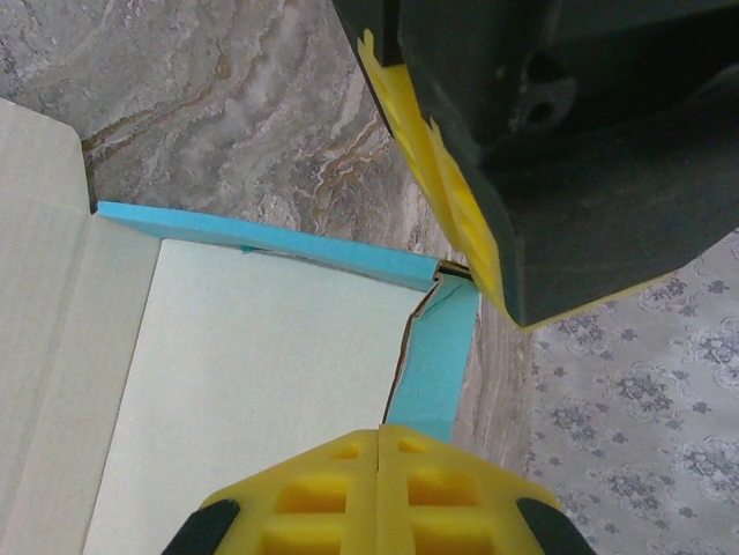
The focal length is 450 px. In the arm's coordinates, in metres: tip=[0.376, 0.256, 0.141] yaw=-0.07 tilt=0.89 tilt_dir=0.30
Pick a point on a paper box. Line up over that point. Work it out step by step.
Paper box: pixel (183, 349)
Going straight down, the gripper lands at: (178, 361)
Offset right in the picture ≈ 0.003 m
Offset up in the picture ≈ 0.003 m
Picture right, in the arm's axes = (cos(yaw), sin(yaw)) = (cos(-0.07), sin(-0.07)) = (0.998, -0.070)
Picture up, in the arm's axes = (-sin(yaw), cos(yaw)) = (0.070, 0.998)
Move = offset right × picture right + offset up × picture up = 0.003 × (0.998, -0.070) + 0.003 × (0.070, 0.998) = (0.003, 0.003) m
Goal = tip + move = (0.376, 0.256) + (0.003, 0.003) = (0.379, 0.259) m
Length of the move = √(0.003² + 0.003²) = 0.004 m
Lined up already (within 0.02 m)? 0.004 < 0.02, so yes
